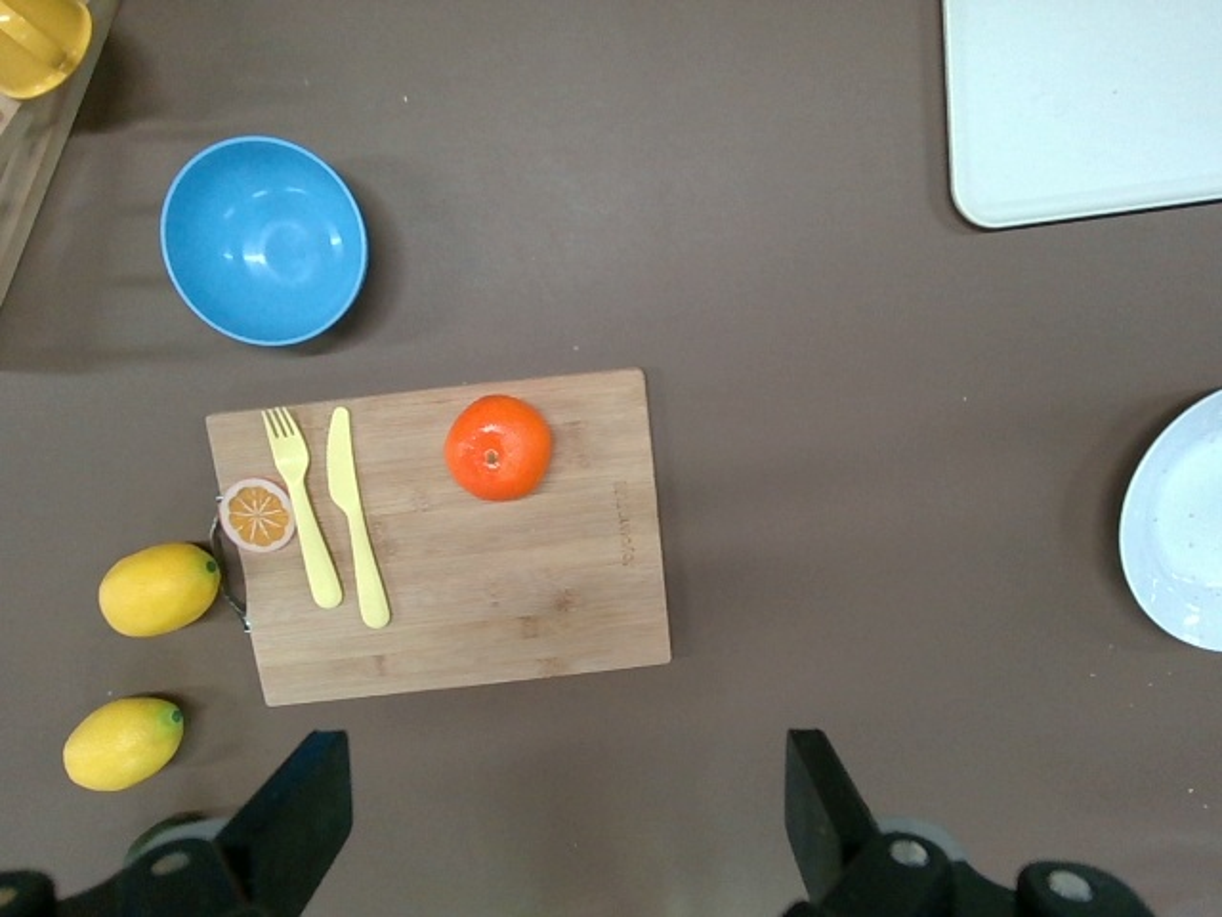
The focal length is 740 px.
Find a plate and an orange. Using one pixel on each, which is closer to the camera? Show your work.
Plate: at (1180, 526), depth ≈ 59.9 cm
Orange: at (499, 447), depth ≈ 50.5 cm
Comparison: 50.5 < 59.9
Closer to the camera: orange
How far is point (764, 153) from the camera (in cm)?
54.4
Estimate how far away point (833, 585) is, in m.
0.60
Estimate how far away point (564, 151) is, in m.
0.54
